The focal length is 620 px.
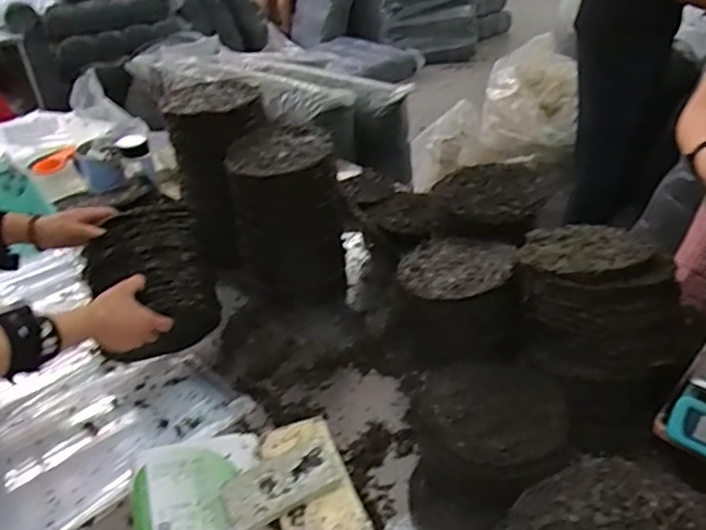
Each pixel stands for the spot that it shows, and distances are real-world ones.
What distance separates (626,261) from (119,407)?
0.835 m

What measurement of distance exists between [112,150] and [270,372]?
973mm

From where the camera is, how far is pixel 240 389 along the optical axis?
1.054 metres

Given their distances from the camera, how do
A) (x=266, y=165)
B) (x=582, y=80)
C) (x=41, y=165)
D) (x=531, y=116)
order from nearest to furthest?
1. (x=266, y=165)
2. (x=41, y=165)
3. (x=582, y=80)
4. (x=531, y=116)

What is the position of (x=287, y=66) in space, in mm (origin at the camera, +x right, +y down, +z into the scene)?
(-270, -815, 2534)

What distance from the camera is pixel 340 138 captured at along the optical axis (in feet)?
6.611

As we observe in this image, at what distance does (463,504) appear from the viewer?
0.799 m

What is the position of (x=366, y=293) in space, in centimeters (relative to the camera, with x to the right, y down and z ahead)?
(2.8, 6.0, 131.6)

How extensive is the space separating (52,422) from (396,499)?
1.873 ft

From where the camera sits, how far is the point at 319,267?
122.7 cm

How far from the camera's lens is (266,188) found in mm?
1165

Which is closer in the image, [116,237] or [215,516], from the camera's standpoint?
[215,516]

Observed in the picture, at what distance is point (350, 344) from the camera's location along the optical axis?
3.738 ft

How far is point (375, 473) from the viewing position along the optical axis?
91.0 centimetres

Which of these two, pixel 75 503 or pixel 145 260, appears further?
pixel 145 260

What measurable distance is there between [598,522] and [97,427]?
0.769 m

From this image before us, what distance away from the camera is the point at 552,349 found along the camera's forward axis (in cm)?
94.9

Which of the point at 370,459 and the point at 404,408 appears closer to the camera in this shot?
the point at 370,459

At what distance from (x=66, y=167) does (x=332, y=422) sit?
4.209 ft

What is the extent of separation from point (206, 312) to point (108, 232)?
8.17 inches

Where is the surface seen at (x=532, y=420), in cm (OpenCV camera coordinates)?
(24.5, 21.2, 84.5)

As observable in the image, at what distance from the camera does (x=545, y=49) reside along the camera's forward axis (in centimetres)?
255.1

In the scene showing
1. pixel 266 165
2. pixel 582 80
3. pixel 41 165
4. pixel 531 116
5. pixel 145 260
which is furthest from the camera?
pixel 531 116
